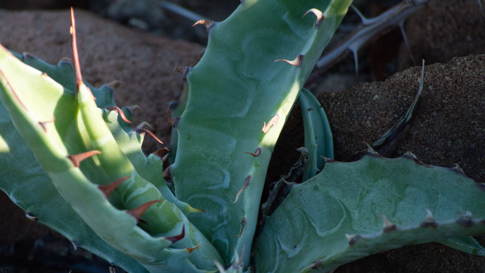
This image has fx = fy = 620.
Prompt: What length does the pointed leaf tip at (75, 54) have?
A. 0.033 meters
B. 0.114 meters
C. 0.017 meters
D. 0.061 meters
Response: D.

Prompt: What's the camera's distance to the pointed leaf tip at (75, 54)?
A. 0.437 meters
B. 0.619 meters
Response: A.

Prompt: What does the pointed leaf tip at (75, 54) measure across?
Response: 0.004 meters

